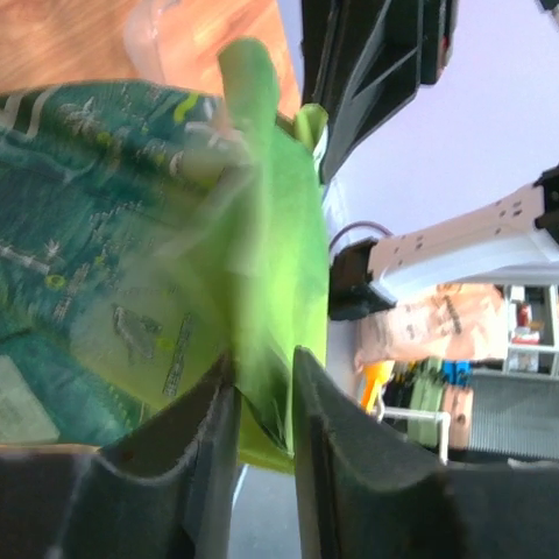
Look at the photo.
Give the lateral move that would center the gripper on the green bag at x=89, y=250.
6 centimeters left
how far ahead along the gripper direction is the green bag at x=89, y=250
Roughly 4 centimeters
